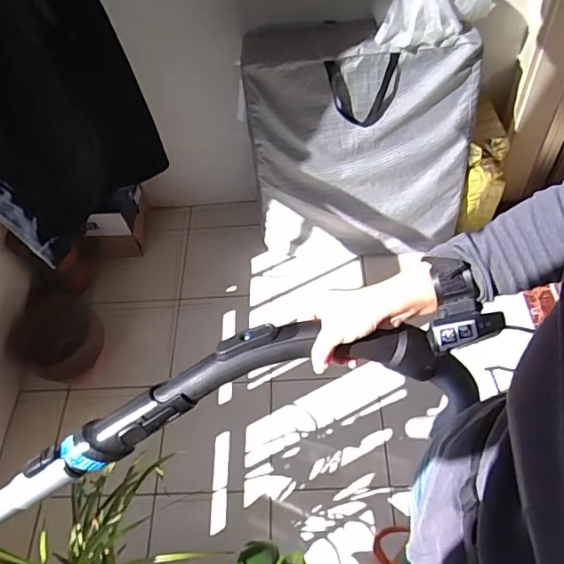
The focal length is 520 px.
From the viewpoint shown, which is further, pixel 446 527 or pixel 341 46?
pixel 341 46

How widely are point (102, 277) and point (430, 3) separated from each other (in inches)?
49.47

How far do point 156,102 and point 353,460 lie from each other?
135.5 cm

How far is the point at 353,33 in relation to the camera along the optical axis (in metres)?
1.30

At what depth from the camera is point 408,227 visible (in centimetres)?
162.6

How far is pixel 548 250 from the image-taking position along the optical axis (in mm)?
467

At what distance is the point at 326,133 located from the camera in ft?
4.66

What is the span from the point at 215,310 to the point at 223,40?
0.88 metres

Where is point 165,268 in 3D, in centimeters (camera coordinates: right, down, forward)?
(-40.1, -4.7, 177.1)

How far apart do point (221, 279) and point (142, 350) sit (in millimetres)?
342

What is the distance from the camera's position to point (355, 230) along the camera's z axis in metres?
1.66

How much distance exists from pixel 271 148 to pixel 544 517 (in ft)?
4.35

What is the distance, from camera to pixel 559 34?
4.432 ft

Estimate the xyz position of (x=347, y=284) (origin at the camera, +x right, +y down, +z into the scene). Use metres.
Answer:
(0.219, 0.007, 1.729)

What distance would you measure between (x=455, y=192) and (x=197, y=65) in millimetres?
958

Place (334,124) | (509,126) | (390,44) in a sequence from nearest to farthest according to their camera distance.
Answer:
(390,44), (334,124), (509,126)

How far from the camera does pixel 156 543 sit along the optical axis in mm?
1295

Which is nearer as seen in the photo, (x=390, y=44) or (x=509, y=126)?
(x=390, y=44)

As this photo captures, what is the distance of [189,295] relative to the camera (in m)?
1.73

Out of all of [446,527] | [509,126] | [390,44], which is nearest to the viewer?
[446,527]

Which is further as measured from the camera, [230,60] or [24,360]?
[230,60]

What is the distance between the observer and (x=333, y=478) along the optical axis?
4.517 feet

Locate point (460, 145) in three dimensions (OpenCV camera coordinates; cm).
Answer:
(49.5, -37.9, 143.6)
